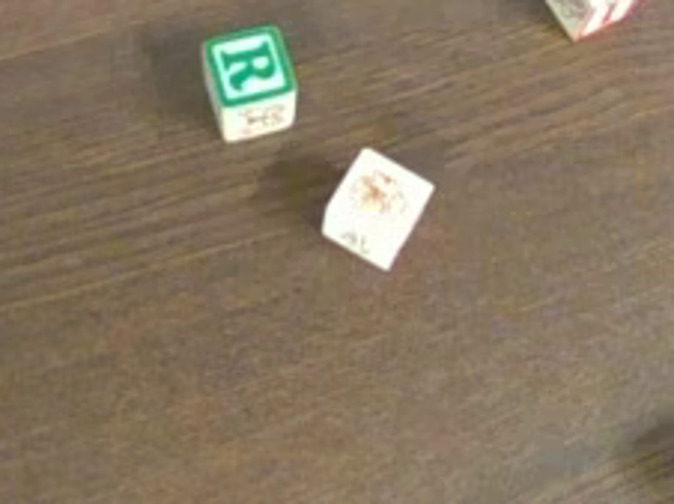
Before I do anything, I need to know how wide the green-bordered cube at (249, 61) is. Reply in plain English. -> Probably around 0.033 m.
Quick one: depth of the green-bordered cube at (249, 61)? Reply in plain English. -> I'd estimate 0.368 m.
